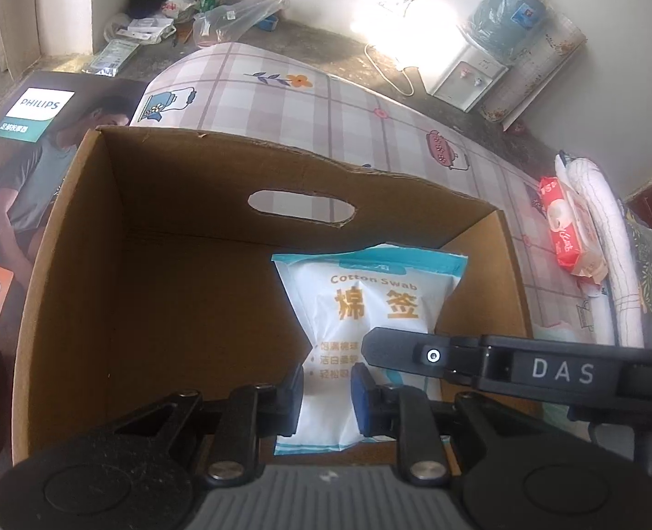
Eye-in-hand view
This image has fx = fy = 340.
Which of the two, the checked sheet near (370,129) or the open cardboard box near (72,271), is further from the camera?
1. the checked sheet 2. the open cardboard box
1

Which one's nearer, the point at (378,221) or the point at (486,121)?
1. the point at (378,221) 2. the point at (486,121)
1

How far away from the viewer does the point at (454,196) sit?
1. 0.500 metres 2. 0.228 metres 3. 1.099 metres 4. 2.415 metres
2

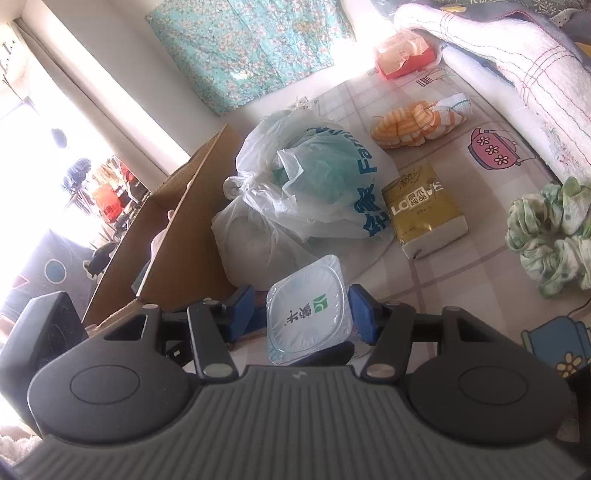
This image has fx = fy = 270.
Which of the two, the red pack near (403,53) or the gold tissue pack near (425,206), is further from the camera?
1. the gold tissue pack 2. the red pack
2

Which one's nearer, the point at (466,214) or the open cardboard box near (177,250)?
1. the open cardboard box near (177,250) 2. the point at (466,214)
2

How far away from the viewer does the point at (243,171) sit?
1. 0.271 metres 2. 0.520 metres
1

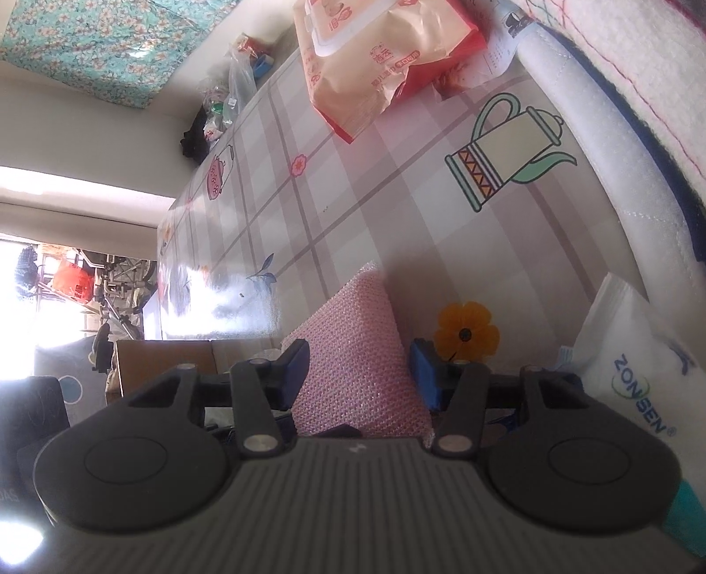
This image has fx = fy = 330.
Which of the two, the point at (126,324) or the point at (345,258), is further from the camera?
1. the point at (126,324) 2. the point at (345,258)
1

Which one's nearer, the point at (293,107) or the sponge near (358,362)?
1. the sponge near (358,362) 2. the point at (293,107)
1

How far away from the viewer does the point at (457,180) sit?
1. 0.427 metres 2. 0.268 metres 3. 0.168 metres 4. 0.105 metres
3

